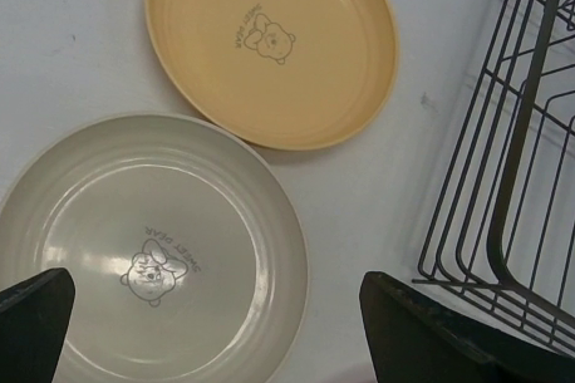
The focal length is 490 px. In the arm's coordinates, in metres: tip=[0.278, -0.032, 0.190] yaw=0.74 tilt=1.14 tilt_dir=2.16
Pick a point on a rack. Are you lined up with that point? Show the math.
Rack: at (524, 127)
Going straight down, the gripper lands at: (139, 309)
Offset right in the image ≈ 0.217 m
Offset up in the image ≈ 0.112 m
Image right, in the arm's axes = (cos(yaw), sin(yaw)) = (cos(0.74), sin(0.74)) = (0.738, 0.674)
Image up, in the arm's axes = (-sin(yaw), cos(yaw)) = (-0.674, 0.738)
Move = offset right × image right + offset up × image up = 0.217 × (0.738, 0.674) + 0.112 × (-0.674, 0.738) = (0.085, 0.229) m
Goal = tip + move = (0.278, -0.032) + (0.085, 0.229) = (0.363, 0.197) m
Length of the move = √(0.085² + 0.229²) = 0.244 m
Lined up (within 0.02 m)? 0.244 ≥ 0.02, so no
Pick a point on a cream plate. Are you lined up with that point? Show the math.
Cream plate: at (152, 265)
Going straight down, the gripper lands at: (139, 309)
Offset right in the image ≈ 0.007 m
Offset up in the image ≈ 0.028 m
Image right, in the arm's axes = (cos(yaw), sin(yaw)) = (cos(0.74), sin(0.74)) = (0.738, 0.674)
Image up, in the arm's axes = (-sin(yaw), cos(yaw)) = (-0.674, 0.738)
Move = offset right × image right + offset up × image up = 0.007 × (0.738, 0.674) + 0.028 × (-0.674, 0.738) = (-0.014, 0.025) m
Goal = tip + move = (0.278, -0.032) + (-0.014, 0.025) = (0.264, -0.007) m
Length of the move = √((-0.014)² + 0.025²) = 0.029 m
Lined up (within 0.02 m)? 0.029 ≥ 0.02, so no
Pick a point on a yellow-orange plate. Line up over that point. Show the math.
Yellow-orange plate: at (271, 26)
Going straight down, the gripper lands at: (139, 309)
Offset right in the image ≈ 0.088 m
Offset up in the image ≈ 0.218 m
Image right, in the arm's axes = (cos(yaw), sin(yaw)) = (cos(0.74), sin(0.74)) = (0.738, 0.674)
Image up, in the arm's axes = (-sin(yaw), cos(yaw)) = (-0.674, 0.738)
Move = offset right × image right + offset up × image up = 0.088 × (0.738, 0.674) + 0.218 × (-0.674, 0.738) = (-0.082, 0.220) m
Goal = tip + move = (0.278, -0.032) + (-0.082, 0.220) = (0.196, 0.188) m
Length of the move = √((-0.082)² + 0.220²) = 0.235 m
Lined up to begin with (within 0.02 m)? 0.235 ≥ 0.02, so no
